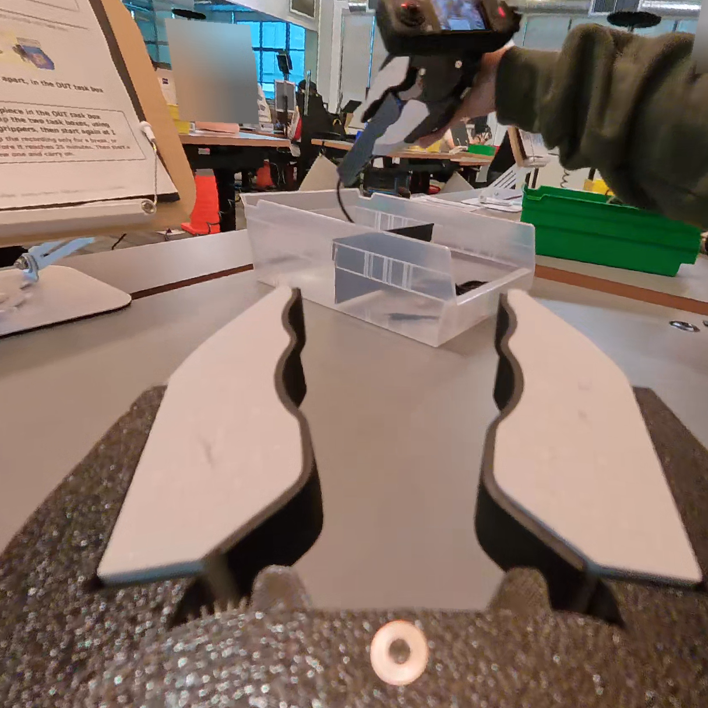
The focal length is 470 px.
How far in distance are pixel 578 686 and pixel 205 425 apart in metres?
0.065

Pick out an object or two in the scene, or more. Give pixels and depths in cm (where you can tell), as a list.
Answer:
- clear bin [485, 250]
- hub [365, 144]: 52.1 cm
- green bin [613, 232]: 71.8 cm

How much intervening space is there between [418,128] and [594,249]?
0.455 meters

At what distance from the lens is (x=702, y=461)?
0.070 metres

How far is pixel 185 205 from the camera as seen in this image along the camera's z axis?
48.2 centimetres

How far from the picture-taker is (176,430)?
0.279 ft

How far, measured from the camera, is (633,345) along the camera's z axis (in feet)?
1.589

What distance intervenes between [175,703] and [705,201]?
17.85 inches

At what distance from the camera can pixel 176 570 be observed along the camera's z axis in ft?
0.213

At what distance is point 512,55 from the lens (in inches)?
15.54

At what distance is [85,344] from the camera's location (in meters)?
0.417

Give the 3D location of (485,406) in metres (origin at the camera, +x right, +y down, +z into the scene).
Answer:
(0.107, 0.039, 0.361)

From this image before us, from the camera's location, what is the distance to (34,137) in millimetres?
382

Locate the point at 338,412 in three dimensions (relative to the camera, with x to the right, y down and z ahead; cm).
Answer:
(-0.7, 4.0, 34.4)
